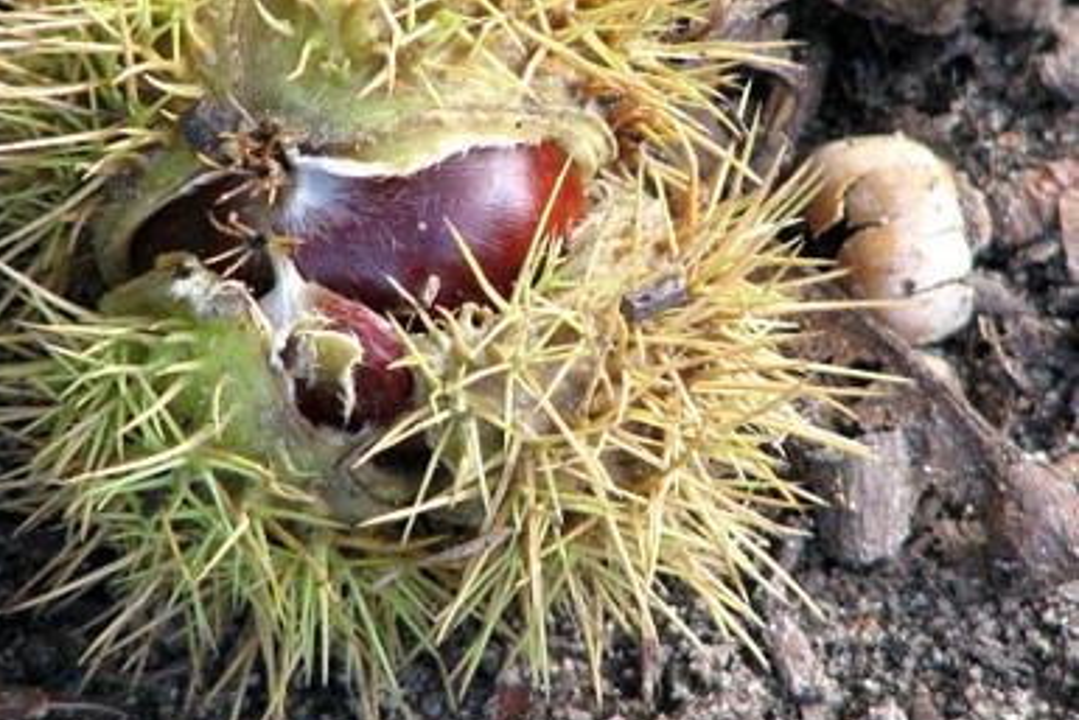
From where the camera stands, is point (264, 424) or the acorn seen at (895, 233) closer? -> point (264, 424)
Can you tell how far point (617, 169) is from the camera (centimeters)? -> around 14.7 cm
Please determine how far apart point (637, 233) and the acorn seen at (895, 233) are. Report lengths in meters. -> around 0.032 m
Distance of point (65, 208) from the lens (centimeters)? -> around 14.5 cm
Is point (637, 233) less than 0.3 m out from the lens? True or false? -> true
